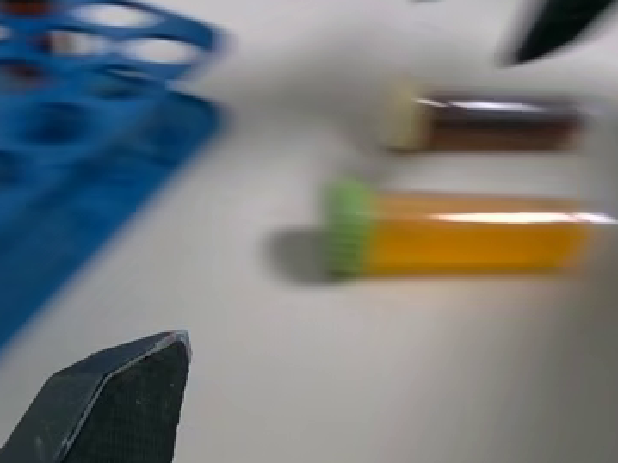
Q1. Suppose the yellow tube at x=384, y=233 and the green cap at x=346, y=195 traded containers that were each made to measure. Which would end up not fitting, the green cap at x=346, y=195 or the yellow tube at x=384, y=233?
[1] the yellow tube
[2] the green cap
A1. 1

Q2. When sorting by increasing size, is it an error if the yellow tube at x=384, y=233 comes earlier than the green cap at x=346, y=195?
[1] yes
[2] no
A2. 1

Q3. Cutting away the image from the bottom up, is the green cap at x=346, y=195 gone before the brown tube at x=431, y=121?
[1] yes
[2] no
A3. 1

